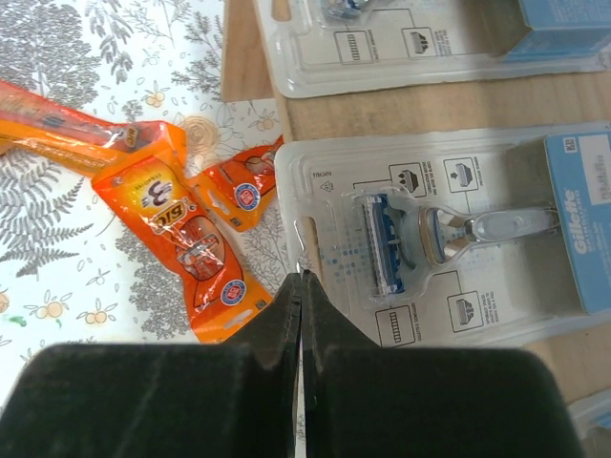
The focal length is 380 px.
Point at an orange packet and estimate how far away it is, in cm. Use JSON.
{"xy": [236, 186], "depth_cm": 33.9}
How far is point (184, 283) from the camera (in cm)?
32.9
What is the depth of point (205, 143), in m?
0.365
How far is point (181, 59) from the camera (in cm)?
37.0
